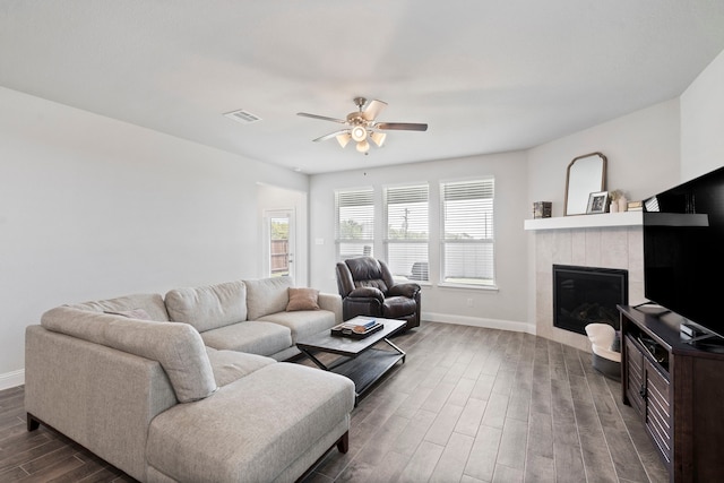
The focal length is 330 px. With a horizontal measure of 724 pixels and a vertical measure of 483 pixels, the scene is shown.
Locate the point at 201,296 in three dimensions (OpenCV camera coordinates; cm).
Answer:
(-160, 55, 332)

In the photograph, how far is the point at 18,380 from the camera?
9.88 feet

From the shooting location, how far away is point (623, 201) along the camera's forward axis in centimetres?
352

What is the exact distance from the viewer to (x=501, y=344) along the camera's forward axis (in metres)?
4.23

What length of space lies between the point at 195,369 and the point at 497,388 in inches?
98.8

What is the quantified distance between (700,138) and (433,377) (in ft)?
10.1

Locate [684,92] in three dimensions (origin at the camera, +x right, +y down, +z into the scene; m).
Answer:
(2.91, -1.34, 3.00)

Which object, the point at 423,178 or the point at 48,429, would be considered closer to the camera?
the point at 48,429

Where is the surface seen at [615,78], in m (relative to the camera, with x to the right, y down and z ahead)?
(2.08, -1.34, 2.73)

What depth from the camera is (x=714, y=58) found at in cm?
242

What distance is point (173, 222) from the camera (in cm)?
420

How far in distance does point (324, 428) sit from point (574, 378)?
2630mm

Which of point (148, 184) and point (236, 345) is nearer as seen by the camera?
point (236, 345)

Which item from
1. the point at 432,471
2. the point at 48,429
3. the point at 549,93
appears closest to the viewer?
the point at 432,471

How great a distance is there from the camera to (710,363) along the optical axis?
1636mm

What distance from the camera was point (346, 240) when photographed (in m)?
6.36

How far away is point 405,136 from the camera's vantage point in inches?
164

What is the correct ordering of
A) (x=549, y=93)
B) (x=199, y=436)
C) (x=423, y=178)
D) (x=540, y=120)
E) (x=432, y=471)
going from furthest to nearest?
1. (x=423, y=178)
2. (x=540, y=120)
3. (x=549, y=93)
4. (x=432, y=471)
5. (x=199, y=436)

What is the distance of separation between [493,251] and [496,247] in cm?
8

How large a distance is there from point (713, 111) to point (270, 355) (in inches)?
166

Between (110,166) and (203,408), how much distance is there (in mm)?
3204

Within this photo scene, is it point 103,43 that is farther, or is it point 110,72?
point 110,72

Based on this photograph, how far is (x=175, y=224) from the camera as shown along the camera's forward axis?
13.9ft
